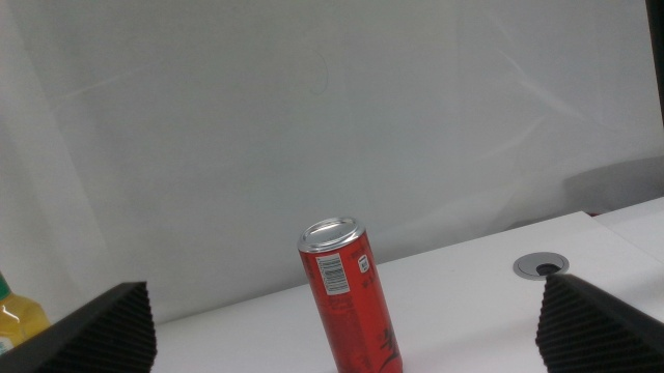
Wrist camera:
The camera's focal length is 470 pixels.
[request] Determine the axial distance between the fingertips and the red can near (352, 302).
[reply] Estimated 19.6 centimeters.
